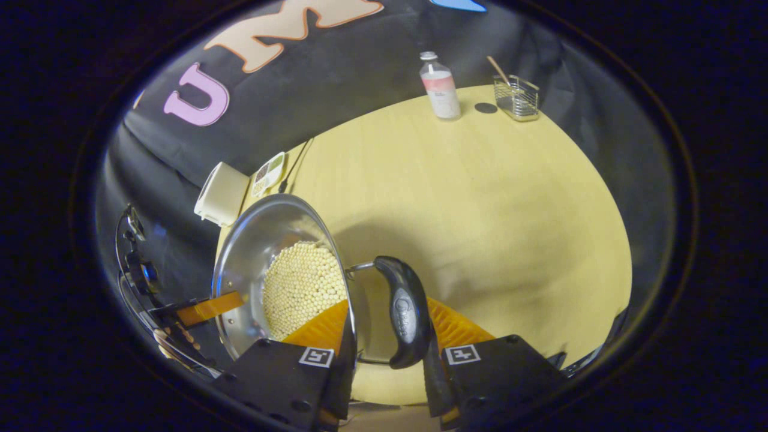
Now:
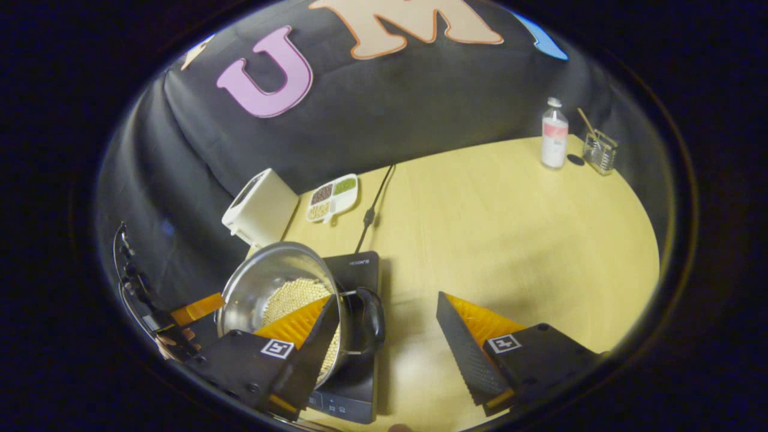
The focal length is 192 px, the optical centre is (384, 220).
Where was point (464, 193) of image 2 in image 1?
[352, 156]
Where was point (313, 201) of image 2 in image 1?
[256, 180]
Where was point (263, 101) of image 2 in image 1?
[201, 114]
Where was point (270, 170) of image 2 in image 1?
[221, 163]
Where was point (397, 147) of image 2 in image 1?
[309, 124]
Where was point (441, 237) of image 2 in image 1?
[325, 196]
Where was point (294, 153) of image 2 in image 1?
[236, 146]
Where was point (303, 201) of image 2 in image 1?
[252, 180]
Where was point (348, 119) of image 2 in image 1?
[264, 112]
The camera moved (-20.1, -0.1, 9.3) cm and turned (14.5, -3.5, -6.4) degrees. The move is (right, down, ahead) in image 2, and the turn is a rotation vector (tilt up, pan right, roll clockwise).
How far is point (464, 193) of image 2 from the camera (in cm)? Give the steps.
In image 1: (352, 156)
Lens distortion: too large to triangulate
Depth by eye ≈ 37.0 cm
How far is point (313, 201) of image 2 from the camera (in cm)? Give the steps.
In image 1: (256, 180)
Lens distortion: too large to triangulate
Depth by eye ≈ 52.6 cm
